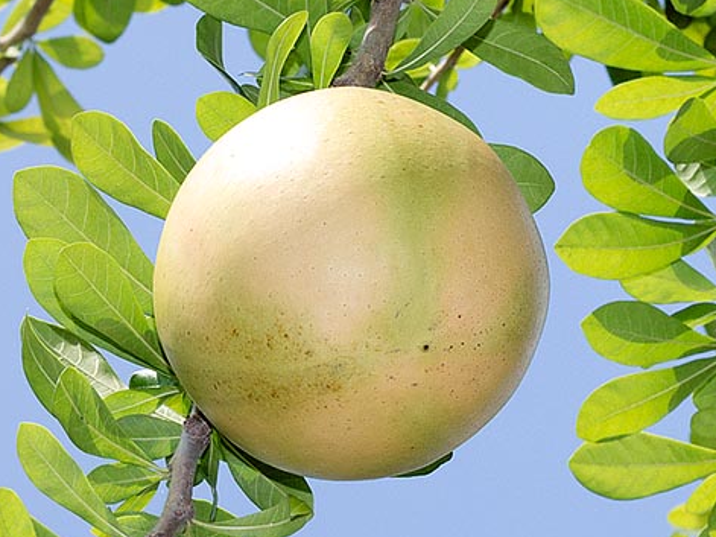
the round fruit camera range	1.02 meters
distance between the spot at pixel <696, 139> and the round fruit at <350, 283>	0.33 meters
more remote of the spot at pixel <701, 382> and the spot at pixel <327, 338>	the spot at pixel <701, 382>
est. distance the spot at pixel <566, 5> to the spot at pixel <327, 338>	0.31 meters
